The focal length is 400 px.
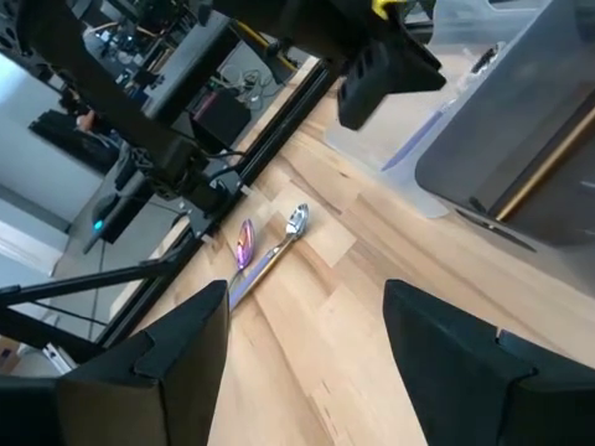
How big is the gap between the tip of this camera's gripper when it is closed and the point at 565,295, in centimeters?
22.5

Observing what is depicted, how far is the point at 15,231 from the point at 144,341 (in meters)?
5.680

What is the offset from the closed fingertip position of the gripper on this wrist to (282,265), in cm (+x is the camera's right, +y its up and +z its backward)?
(-2.4, -3.4, -38.8)

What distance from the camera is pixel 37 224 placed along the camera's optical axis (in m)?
4.830

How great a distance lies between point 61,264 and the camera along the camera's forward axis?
476.8cm

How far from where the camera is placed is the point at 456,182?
1.035ft

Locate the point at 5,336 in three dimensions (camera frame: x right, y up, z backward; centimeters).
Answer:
(-47.5, -18.5, -62.1)

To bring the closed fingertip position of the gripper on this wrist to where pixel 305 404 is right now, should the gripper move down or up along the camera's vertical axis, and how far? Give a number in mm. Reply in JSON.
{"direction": "down", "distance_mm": 141}

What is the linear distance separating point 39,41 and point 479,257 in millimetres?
489

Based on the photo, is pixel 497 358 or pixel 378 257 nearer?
pixel 497 358

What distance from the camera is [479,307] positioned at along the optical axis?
0.969 feet

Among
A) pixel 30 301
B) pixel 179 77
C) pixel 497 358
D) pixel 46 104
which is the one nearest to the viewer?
pixel 497 358

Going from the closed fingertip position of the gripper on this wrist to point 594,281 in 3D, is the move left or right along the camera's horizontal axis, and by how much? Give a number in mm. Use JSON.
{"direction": "right", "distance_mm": 156}

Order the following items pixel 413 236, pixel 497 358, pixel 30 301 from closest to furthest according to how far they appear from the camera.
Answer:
1. pixel 497 358
2. pixel 413 236
3. pixel 30 301

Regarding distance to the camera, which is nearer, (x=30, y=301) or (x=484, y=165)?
(x=484, y=165)

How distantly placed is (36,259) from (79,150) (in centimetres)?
143.7

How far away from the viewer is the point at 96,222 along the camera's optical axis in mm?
1120

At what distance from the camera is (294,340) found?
0.408m

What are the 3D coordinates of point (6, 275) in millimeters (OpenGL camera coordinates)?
(-3335, -605, -4382)

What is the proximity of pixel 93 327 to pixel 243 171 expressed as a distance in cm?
43.1

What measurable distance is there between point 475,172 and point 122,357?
1.031 ft

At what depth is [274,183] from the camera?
634 mm

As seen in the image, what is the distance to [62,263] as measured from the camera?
188.07 inches

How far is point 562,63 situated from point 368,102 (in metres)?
0.157

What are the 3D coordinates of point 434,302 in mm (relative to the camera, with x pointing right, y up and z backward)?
(30, -18, -91)

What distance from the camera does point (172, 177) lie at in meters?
0.618

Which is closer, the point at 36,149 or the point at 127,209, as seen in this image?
the point at 127,209
